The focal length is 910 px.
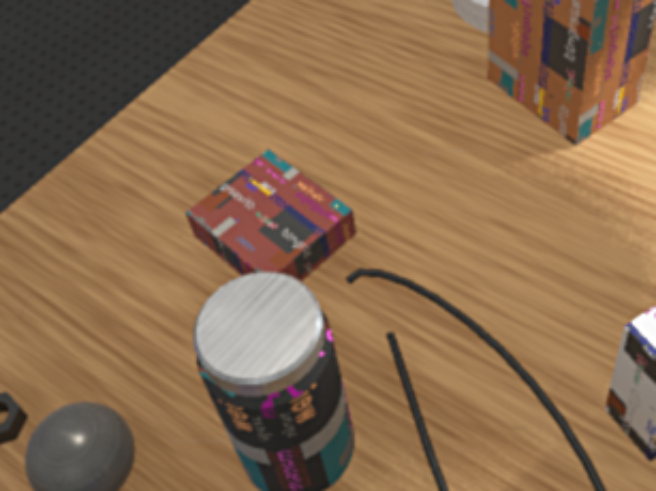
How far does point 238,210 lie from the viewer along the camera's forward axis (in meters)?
0.612

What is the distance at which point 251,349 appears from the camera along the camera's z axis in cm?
42.2

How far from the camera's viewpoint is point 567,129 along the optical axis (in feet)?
2.101

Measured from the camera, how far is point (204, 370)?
0.434 meters
